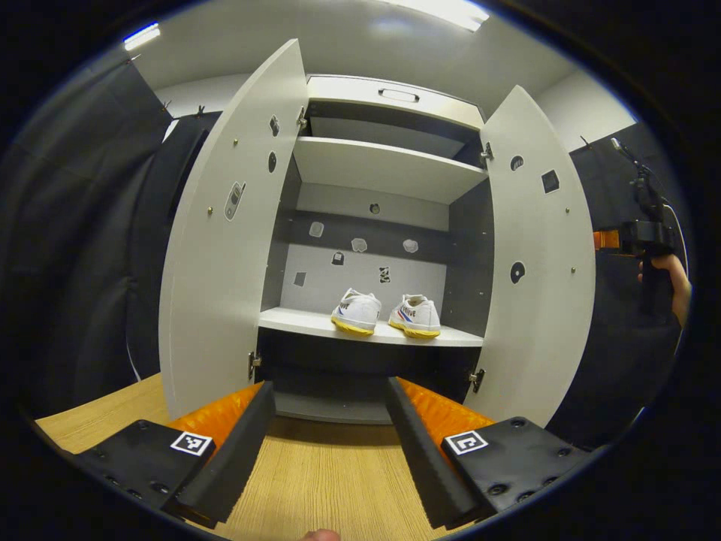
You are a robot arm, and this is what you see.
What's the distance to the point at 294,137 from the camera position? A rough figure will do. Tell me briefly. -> From where the picture was taken, the point at 294,137 is about 18 in away.
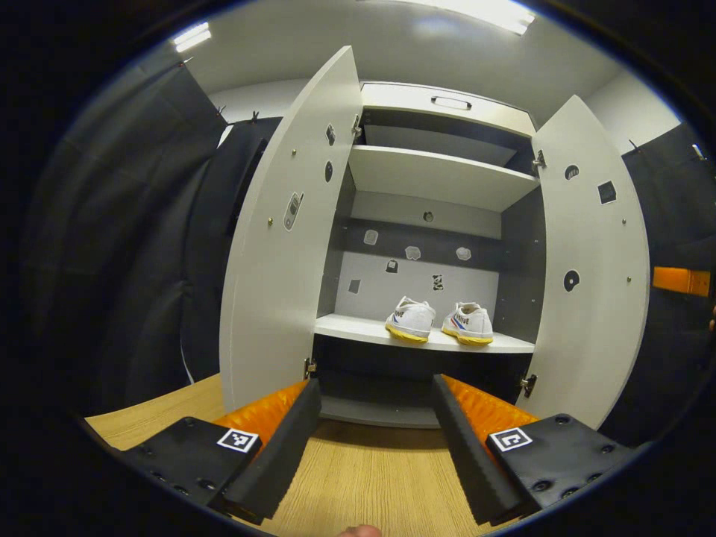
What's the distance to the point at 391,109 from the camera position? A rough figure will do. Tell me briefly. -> From where the picture was taken, the point at 391,109 is about 21 in away.
